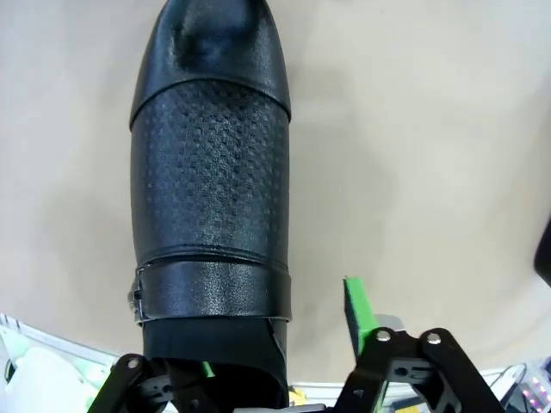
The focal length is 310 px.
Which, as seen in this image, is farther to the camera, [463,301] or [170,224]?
[463,301]

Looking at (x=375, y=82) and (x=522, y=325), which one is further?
(x=522, y=325)

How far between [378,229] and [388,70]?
0.342ft

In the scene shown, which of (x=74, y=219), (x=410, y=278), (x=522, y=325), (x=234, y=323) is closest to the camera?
(x=234, y=323)

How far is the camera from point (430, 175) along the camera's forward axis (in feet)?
0.636

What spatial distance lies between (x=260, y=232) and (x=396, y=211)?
0.388ft

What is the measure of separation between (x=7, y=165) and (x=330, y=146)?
9.18 inches

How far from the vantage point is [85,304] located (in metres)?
0.210

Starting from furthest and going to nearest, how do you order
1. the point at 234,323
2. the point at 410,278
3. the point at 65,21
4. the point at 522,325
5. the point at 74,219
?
the point at 522,325 → the point at 410,278 → the point at 74,219 → the point at 65,21 → the point at 234,323

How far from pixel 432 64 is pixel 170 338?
0.208 m

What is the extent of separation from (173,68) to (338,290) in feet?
0.584

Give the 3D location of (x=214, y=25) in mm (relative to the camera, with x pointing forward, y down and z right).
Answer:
(121, -83, -28)

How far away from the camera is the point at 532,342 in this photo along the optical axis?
27.6cm

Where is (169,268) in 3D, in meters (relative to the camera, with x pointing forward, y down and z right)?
(0.110, 0.021, -0.040)

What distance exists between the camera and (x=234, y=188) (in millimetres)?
118

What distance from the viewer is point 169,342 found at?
10.1 centimetres

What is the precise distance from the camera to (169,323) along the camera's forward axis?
106 millimetres

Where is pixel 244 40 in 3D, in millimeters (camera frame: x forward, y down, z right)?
(124, -75, -14)

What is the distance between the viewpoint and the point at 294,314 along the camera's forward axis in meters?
0.223

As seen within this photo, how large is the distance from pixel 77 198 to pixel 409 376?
21.2 cm

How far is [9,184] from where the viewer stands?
174 millimetres

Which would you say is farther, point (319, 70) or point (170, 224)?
point (319, 70)

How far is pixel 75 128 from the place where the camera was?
0.549 ft
